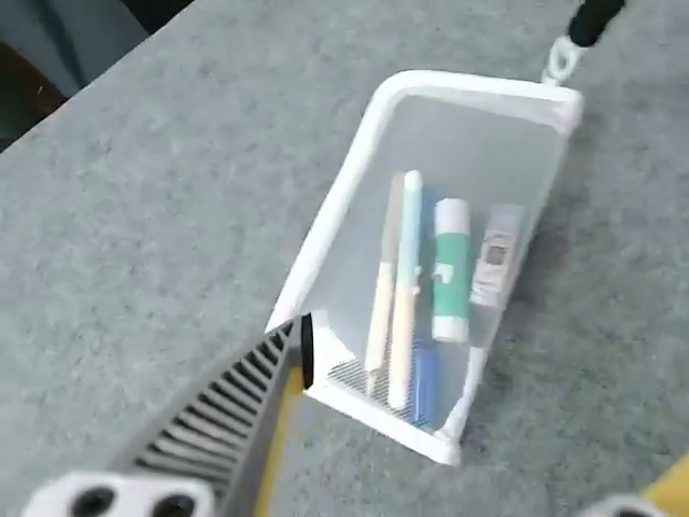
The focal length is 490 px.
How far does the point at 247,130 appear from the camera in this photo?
0.360m

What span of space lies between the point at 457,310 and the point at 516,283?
39 millimetres

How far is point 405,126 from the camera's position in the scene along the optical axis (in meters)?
0.322

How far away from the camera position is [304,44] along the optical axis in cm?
37.6

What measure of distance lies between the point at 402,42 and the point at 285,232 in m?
0.164

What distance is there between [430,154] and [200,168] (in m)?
0.165

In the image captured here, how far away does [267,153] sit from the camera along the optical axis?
0.349m

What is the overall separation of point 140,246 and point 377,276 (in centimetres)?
17.1

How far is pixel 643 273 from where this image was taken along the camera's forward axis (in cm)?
26.9

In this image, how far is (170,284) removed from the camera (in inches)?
12.99

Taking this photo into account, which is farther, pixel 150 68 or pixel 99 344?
pixel 150 68

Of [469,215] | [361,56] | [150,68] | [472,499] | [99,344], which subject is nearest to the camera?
[472,499]

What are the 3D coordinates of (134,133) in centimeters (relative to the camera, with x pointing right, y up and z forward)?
(-15.4, 9.2, 38.2)

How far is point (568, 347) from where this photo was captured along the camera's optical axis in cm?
26.5

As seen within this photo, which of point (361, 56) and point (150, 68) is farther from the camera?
point (150, 68)

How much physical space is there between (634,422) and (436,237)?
138 millimetres

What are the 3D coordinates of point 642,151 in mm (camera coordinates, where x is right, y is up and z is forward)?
(184, 60, 292)

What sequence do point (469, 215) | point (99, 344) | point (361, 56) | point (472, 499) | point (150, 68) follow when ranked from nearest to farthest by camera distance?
point (472, 499)
point (469, 215)
point (99, 344)
point (361, 56)
point (150, 68)

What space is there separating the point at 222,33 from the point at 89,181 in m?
0.157

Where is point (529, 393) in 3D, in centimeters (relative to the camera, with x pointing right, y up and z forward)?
(10.4, -7.5, 26.1)

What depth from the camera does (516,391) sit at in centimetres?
26.3

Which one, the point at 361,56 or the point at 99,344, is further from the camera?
the point at 361,56

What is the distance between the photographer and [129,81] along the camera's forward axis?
40.0cm
